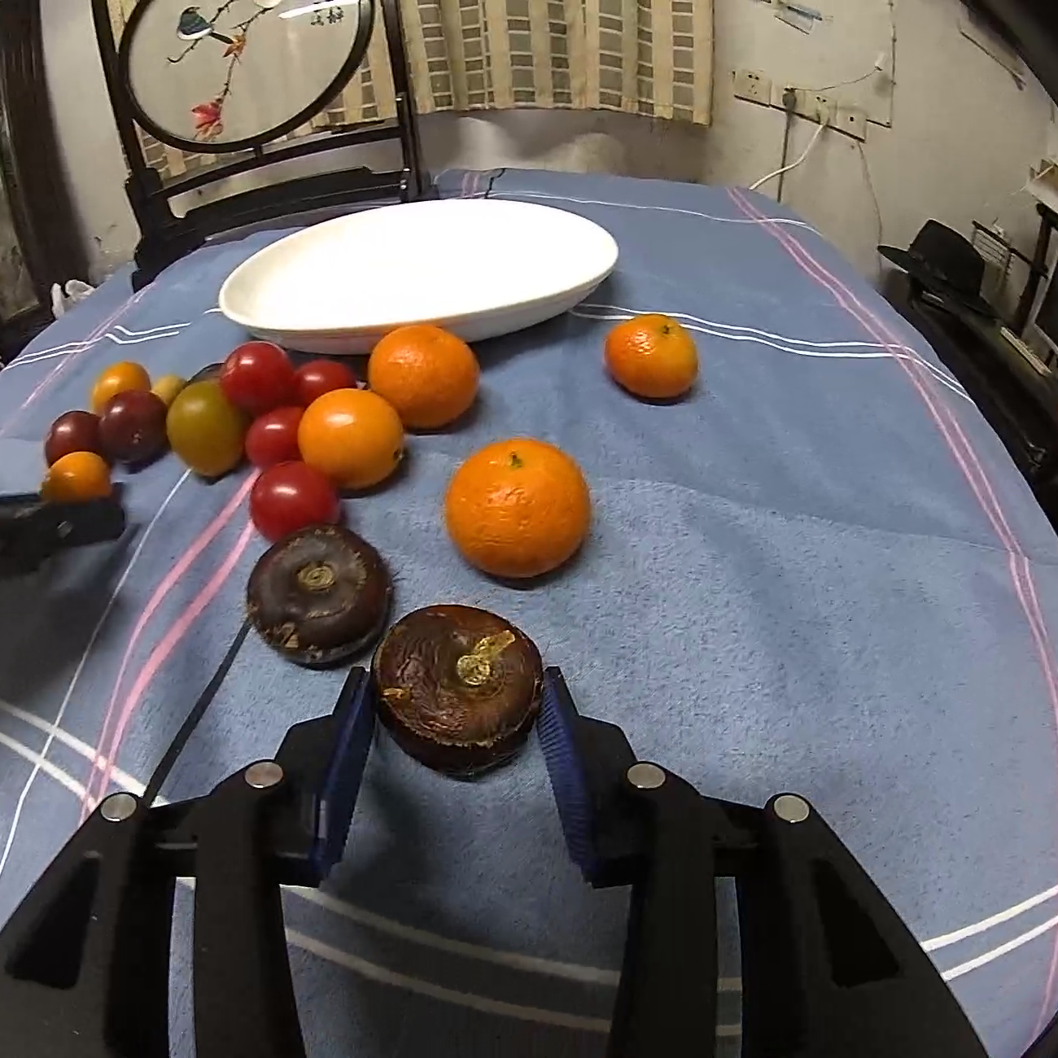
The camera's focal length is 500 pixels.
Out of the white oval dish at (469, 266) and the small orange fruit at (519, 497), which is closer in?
The small orange fruit
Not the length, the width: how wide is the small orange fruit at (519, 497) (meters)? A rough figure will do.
0.04 metres
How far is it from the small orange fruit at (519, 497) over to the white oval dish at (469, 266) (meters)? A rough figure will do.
0.25 metres
